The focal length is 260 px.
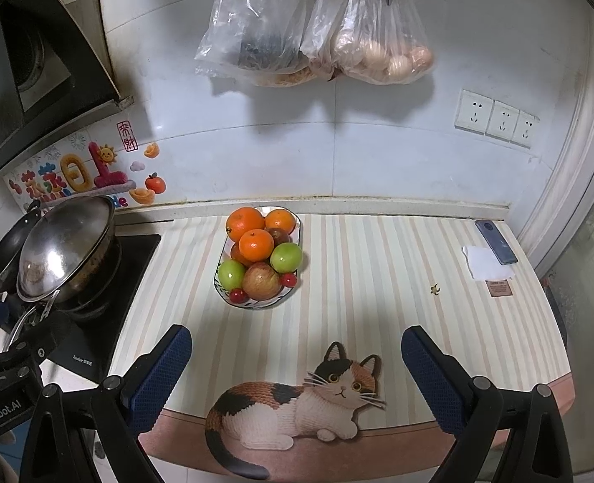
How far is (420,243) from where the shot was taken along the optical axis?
1.816 feet

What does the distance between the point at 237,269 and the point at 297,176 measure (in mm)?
255

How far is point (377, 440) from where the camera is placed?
283mm

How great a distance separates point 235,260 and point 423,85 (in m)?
0.504

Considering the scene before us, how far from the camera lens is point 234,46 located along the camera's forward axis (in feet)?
0.856

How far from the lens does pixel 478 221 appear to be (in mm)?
594

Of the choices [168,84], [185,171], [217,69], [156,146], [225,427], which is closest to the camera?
[225,427]

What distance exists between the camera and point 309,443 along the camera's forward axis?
289 millimetres

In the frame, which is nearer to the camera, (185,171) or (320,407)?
(320,407)

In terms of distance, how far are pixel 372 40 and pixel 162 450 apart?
2.324 ft

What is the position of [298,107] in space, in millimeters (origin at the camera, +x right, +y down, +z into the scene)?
(4, -262, 453)

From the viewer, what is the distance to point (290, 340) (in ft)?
1.356

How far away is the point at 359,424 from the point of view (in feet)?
1.002

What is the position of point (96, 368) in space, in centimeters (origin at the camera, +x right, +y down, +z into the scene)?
(-40.3, 24.9, 35.1)

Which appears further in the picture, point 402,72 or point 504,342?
point 504,342

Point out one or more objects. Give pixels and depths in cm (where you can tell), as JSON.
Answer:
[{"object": "cat mat", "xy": [297, 404], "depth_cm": 33.4}, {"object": "wok", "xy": [63, 250]}, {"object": "striped counter mat", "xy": [381, 279], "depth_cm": 49.1}, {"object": "bowl", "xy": [296, 232], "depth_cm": 56.4}]

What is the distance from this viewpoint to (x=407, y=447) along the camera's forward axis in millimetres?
267

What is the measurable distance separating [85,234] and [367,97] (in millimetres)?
622
